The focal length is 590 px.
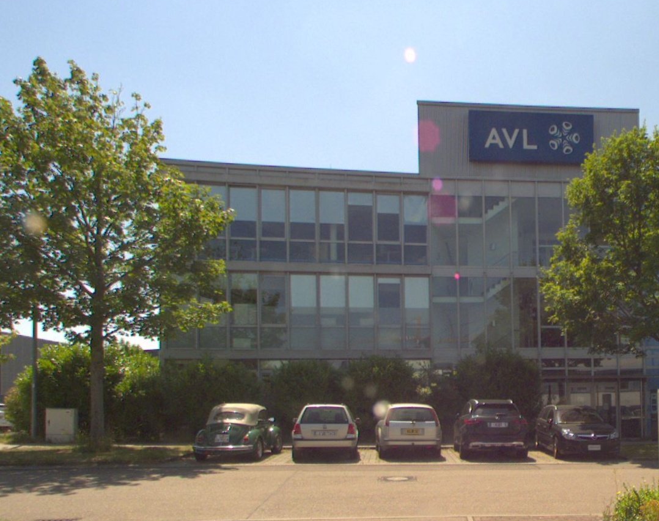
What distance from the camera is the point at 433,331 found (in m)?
25.7

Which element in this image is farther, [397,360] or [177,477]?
[397,360]

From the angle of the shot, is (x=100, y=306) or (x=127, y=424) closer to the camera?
(x=100, y=306)

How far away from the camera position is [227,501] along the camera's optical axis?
30.8 ft

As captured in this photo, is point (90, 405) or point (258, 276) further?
point (258, 276)

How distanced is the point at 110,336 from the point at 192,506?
982 cm

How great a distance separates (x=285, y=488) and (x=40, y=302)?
33.0 feet

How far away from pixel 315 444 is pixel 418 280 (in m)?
12.8

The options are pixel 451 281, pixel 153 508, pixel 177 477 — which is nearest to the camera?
pixel 153 508

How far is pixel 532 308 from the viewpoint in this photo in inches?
1177

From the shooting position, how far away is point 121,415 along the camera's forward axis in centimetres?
2140

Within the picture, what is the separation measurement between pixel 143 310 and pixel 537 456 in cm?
1110

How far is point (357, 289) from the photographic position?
2647 cm

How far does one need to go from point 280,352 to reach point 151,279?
25.8 ft

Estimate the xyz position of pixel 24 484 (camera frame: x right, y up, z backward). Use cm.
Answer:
(-554, -418, -1214)

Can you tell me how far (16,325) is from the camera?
57.4 ft

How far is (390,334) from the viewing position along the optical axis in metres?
25.9

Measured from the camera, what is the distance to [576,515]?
23.5 feet

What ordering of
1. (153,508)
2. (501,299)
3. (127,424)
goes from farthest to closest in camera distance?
(501,299) > (127,424) > (153,508)

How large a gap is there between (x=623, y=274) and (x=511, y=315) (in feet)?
31.0

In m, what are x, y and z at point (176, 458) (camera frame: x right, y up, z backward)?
(-3.81, -4.96, -15.82)

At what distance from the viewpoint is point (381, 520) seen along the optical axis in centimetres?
724

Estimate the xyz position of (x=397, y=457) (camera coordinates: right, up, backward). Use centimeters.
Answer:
(179, -527, -1589)
